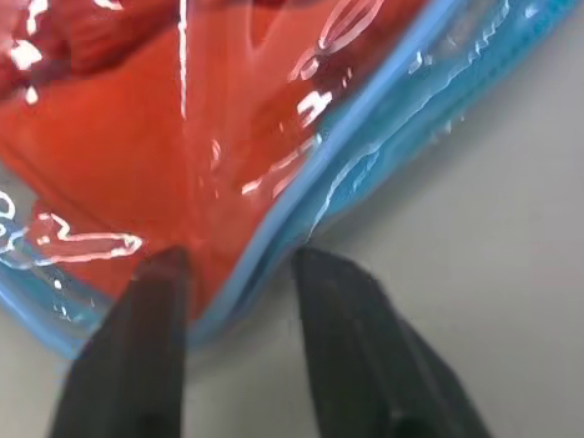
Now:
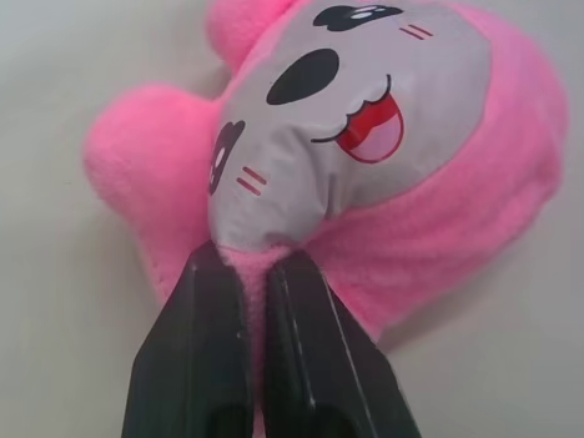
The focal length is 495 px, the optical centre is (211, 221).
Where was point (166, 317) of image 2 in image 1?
on the gripper
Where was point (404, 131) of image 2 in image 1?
out of view
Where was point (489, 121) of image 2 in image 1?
out of view
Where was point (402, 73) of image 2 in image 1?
out of view
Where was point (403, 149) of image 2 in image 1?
out of view
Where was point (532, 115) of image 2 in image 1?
out of view
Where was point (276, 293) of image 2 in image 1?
on the gripper
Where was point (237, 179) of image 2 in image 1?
out of view
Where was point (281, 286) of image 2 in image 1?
on the gripper
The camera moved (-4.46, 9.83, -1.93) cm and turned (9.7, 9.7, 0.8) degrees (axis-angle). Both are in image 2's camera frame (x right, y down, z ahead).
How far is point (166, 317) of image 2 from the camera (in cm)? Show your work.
Same point in image 1: it moves with the camera, so can't triangulate
Estimated depth ≈ 7.0 cm
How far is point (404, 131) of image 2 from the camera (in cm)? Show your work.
Same point in image 1: out of view, so can't triangulate
Estimated depth ≈ 8.2 cm
